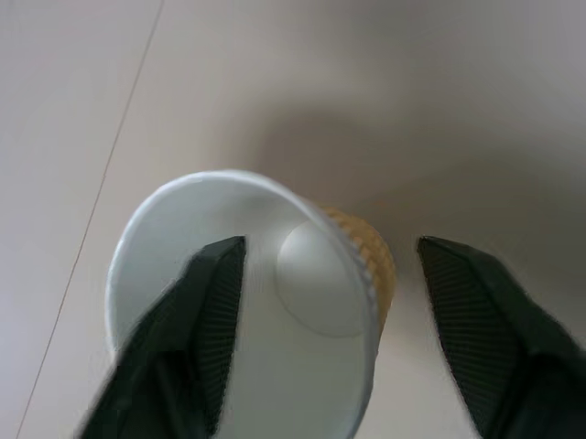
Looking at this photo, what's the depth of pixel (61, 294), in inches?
about 12 in
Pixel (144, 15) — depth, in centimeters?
about 24 cm
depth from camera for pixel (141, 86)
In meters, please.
about 0.24 m
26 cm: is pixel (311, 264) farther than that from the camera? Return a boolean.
false
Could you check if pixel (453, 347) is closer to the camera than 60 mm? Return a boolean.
false
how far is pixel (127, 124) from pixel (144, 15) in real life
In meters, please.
about 0.07 m
